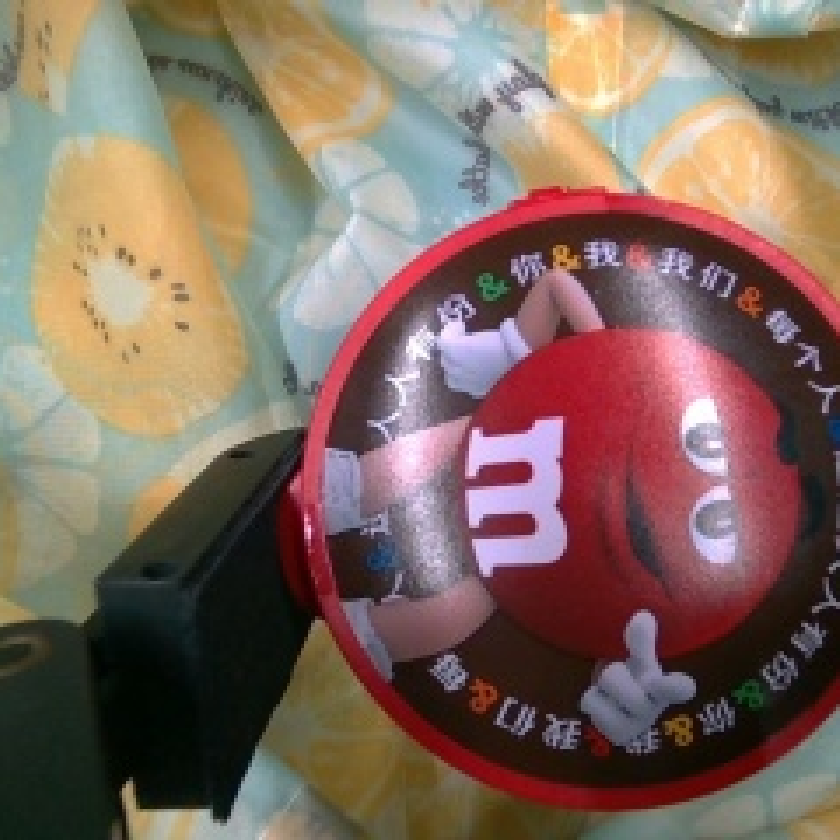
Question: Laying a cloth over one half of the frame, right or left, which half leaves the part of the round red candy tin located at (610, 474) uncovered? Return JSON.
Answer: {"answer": "left"}

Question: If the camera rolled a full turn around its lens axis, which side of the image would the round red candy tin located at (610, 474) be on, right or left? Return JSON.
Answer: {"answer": "right"}

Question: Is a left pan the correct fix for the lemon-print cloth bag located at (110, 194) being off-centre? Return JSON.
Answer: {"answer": "yes"}

